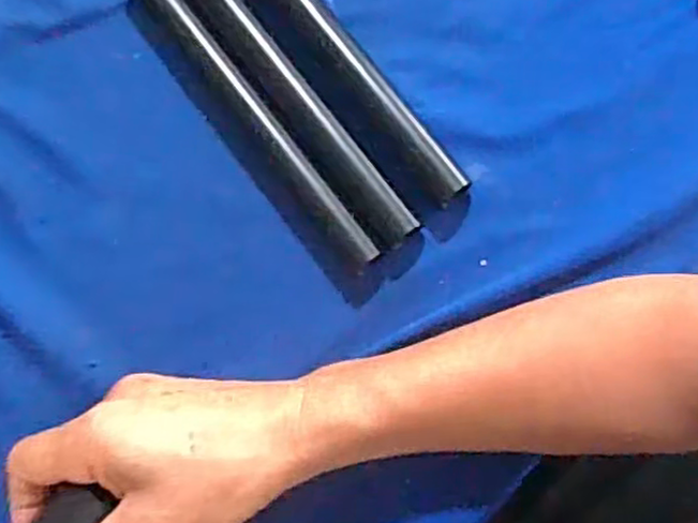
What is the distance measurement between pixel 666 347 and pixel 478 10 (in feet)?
0.737

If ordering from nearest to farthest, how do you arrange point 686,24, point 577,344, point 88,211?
point 577,344, point 686,24, point 88,211

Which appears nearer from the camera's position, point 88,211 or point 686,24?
point 686,24

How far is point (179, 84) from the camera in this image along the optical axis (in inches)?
16.95

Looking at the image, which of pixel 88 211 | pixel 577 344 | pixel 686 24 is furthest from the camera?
pixel 88 211

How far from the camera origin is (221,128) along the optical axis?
422mm

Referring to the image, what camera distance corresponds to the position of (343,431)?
1.131 feet

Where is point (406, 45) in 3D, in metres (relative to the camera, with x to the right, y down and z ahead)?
(0.035, -0.128, 0.412)

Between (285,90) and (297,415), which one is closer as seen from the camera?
(297,415)

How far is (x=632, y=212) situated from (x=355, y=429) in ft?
0.602

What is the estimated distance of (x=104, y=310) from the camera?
43.8cm

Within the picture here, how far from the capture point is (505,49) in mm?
402

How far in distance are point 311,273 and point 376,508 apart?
0.456 feet

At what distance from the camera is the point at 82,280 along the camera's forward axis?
0.442 m

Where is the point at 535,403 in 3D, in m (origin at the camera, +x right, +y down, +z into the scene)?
(0.089, 0.066, 0.337)

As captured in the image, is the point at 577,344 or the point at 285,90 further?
the point at 285,90

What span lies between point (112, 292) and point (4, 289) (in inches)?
2.21

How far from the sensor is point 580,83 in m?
0.386

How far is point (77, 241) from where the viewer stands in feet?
1.459

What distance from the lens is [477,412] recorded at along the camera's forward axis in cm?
34.1

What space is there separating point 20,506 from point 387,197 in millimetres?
213

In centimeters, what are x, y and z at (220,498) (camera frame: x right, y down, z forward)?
(-5.0, 10.0, 34.7)

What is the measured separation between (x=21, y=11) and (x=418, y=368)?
0.318 m
